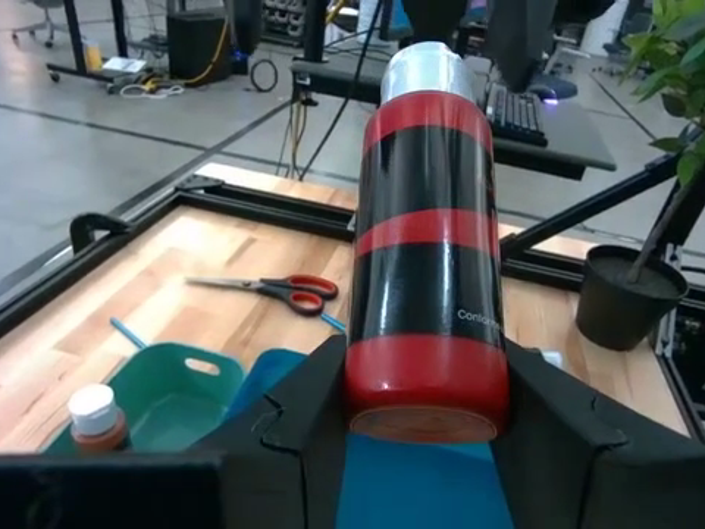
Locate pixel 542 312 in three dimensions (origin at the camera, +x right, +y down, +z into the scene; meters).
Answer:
(0.263, 0.066, 0.644)

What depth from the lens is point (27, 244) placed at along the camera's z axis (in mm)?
2139

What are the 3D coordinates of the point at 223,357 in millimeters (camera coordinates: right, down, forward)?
(-115, 84, 430)

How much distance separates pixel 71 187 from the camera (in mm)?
2622

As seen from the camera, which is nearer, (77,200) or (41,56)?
(77,200)

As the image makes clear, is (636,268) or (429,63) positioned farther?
(636,268)

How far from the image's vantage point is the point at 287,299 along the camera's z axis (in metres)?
0.599

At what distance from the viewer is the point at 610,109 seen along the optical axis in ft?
16.227

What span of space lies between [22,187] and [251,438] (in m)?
3.065

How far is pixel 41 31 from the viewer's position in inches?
203.38

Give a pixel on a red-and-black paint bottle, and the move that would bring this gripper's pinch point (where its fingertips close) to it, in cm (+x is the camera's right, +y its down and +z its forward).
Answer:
(423, 241), offset (-0.1, -2.4, -1.8)

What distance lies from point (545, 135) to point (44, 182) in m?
2.616

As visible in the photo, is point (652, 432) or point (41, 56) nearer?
point (652, 432)

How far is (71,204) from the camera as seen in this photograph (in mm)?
2460

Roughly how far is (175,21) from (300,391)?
4.885 m

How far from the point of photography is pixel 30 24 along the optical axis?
5.195 meters

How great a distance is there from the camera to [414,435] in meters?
0.092

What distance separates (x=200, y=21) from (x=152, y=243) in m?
4.357
